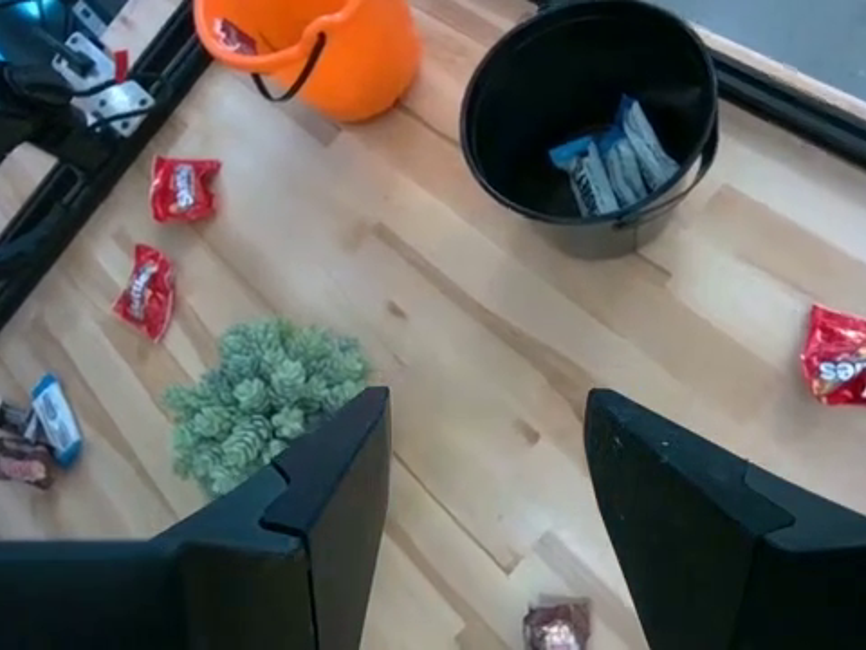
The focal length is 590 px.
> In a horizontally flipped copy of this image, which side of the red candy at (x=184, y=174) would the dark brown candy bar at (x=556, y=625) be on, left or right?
left
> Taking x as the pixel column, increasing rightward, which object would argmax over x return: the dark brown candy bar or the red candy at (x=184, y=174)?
the dark brown candy bar
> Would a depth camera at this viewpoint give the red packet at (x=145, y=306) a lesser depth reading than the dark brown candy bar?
no
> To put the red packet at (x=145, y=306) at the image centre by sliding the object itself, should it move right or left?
right
